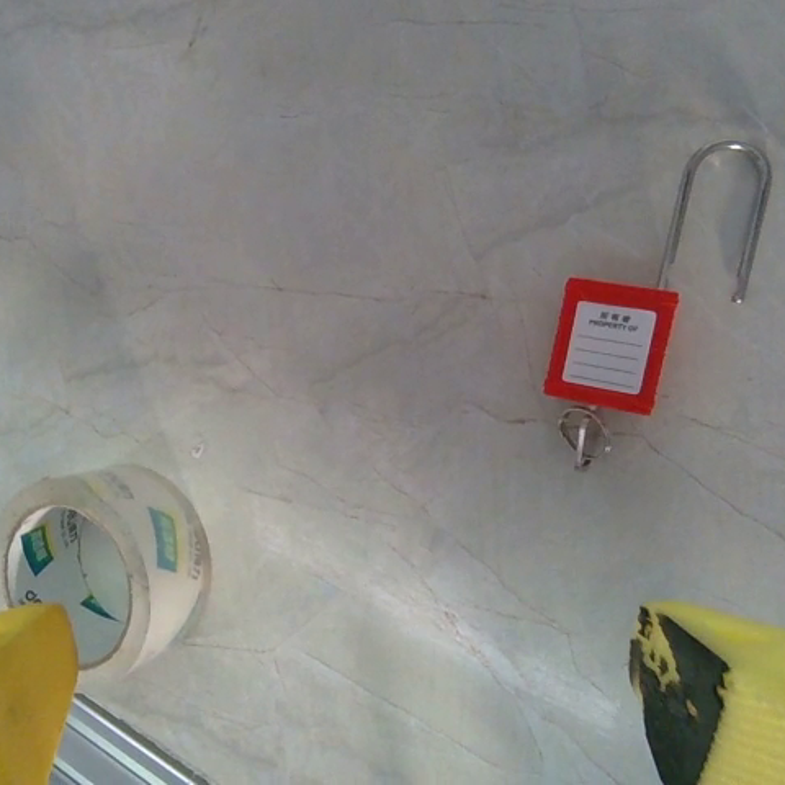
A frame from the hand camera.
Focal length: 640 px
If the box drawn around the red padlock at 612,344 is expanded until it covers the tape roll at 103,565 too, which vertical edge of the box stays where it was, the right or left one?
Answer: Right
Suppose a person claims the red padlock at 612,344 is farther from the lens than the tape roll at 103,565. Is that person wrong or right?
Answer: Wrong
If the image is given a quarter turn clockwise, would the tape roll at 103,565 end up above or below the red padlock at 612,344?
Answer: Above
